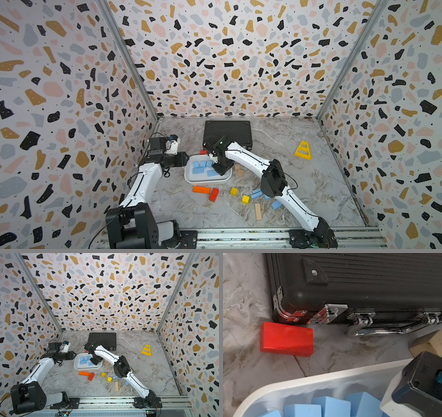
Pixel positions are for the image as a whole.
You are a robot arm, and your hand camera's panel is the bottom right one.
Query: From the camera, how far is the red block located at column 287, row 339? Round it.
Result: Approx. 24 cm.
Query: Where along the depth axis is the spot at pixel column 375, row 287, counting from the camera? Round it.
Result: Approx. 27 cm.
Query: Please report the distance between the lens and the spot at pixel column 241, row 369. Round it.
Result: Approx. 21 cm.
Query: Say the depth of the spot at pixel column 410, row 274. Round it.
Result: Approx. 30 cm.
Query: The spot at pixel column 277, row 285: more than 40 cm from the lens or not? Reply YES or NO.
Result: NO.
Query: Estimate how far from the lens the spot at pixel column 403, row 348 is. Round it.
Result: Approx. 36 cm.
